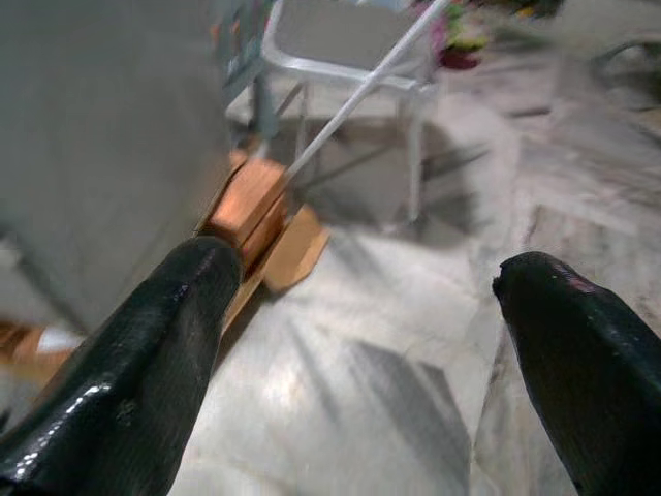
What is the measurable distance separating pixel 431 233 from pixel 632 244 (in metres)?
0.598

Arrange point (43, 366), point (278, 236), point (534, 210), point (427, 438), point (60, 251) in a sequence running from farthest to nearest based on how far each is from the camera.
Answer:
1. point (534, 210)
2. point (278, 236)
3. point (427, 438)
4. point (43, 366)
5. point (60, 251)

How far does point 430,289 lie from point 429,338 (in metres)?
0.126

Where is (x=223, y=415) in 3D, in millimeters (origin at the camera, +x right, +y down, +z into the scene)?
(-203, 327, 797)

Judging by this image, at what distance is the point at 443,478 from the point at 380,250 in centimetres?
51.3

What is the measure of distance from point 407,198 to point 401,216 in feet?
0.239

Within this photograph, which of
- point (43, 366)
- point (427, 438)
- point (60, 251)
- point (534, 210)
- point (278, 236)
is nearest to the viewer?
point (60, 251)

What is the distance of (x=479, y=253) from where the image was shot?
109.5cm

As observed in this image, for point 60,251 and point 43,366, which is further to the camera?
point 43,366

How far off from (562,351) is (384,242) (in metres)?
1.003

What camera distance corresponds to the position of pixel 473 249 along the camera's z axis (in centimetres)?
109.9

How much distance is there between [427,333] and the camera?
93.8 cm

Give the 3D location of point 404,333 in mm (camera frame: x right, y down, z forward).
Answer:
(165, 198, 931)

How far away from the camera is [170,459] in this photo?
71 millimetres

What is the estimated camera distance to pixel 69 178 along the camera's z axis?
465mm

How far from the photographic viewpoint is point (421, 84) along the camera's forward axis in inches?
32.65

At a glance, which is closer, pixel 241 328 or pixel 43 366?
pixel 43 366

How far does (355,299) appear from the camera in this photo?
96.6cm

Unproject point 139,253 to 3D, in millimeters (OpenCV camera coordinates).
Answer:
(-287, 14, 631)

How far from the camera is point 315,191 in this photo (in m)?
1.153

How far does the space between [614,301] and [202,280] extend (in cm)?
7.5

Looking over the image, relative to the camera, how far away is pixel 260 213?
0.893 meters

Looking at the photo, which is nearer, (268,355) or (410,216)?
(268,355)
